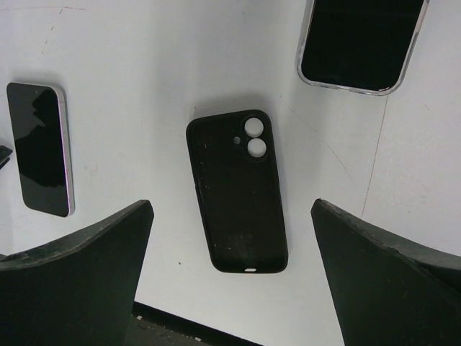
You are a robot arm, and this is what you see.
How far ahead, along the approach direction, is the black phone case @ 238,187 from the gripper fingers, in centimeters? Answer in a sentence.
The along-axis distance from the fingertips to the black phone case @ 238,187 works out to 7.3 cm.
